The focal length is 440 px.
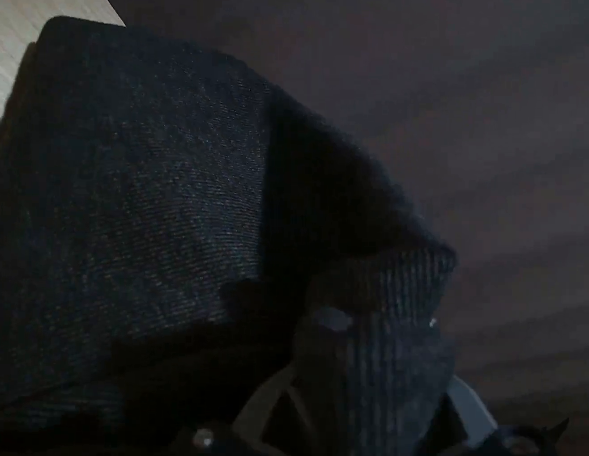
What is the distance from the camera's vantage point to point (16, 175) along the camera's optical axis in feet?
0.51

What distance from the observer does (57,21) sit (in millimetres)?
191

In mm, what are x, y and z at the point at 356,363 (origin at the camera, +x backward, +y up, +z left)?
(-82, -26, -11)

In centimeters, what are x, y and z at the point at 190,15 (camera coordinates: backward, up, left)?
(-74.3, 35.9, 18.2)

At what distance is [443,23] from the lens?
64.8cm

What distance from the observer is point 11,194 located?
153mm

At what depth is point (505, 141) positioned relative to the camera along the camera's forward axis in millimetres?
742

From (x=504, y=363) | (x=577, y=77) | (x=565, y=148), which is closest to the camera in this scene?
(x=577, y=77)

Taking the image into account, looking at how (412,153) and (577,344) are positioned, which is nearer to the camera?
(412,153)

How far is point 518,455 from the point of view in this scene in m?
0.07

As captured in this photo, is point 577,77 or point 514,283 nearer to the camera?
point 577,77

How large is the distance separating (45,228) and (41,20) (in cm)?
11.0

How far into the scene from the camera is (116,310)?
5.86 inches

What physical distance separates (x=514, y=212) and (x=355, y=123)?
0.37 metres

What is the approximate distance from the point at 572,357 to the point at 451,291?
423 millimetres

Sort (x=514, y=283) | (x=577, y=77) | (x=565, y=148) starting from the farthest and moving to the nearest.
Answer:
(x=514, y=283) > (x=565, y=148) > (x=577, y=77)

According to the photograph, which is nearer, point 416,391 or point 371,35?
point 416,391

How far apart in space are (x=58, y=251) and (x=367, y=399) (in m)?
0.12

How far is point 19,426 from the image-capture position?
120mm

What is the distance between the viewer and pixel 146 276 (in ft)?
0.51

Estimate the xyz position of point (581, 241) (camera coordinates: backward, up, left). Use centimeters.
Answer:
(-82.0, -2.9, -59.6)

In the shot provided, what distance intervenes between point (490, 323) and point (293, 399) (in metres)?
1.09
